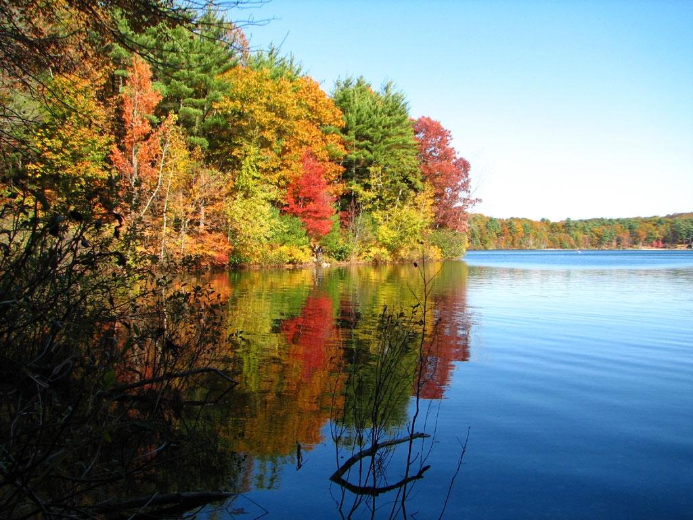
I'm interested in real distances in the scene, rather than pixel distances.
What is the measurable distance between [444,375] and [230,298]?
944 cm

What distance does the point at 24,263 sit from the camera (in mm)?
2988

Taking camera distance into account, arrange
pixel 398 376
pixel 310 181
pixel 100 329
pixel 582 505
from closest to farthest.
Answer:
pixel 582 505
pixel 100 329
pixel 398 376
pixel 310 181

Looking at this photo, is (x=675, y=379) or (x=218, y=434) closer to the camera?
(x=218, y=434)

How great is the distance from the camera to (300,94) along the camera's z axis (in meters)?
35.8

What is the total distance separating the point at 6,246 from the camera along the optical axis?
10.5 feet

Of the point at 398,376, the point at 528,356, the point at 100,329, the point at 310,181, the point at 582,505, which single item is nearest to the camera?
the point at 582,505

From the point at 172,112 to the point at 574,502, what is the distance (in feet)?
84.2

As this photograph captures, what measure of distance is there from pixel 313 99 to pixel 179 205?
16.3m

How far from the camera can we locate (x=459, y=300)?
789 inches

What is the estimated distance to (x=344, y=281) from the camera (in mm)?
26094

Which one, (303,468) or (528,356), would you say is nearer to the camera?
(303,468)

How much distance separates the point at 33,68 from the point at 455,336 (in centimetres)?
939

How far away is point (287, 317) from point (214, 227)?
14.9m

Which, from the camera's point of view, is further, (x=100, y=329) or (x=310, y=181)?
(x=310, y=181)

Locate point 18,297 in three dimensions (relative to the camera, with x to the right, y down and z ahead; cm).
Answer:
(-199, 23, 345)

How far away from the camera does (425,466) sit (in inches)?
209

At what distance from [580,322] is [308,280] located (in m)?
13.3

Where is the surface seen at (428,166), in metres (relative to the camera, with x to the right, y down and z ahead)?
(7.97, -9.08, 55.00)

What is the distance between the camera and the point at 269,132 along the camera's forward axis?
101ft

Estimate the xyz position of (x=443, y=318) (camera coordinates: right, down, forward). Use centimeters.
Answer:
(263, 159, 1539)

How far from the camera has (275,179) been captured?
107ft

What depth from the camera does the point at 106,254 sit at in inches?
140
